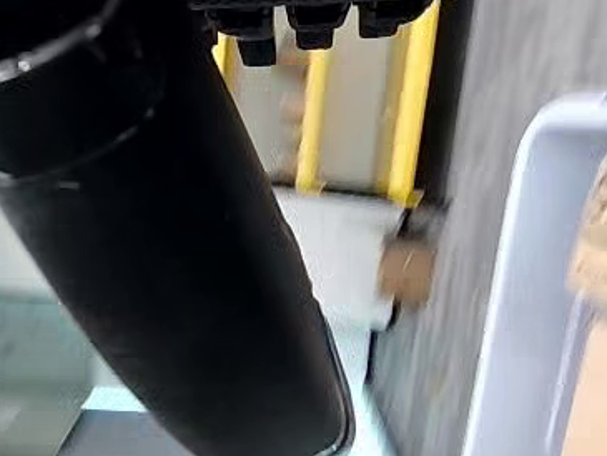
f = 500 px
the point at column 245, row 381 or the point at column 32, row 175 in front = The point at column 32, row 175.
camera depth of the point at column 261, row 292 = 2.6 in.
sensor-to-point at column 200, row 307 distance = 2.5 in.
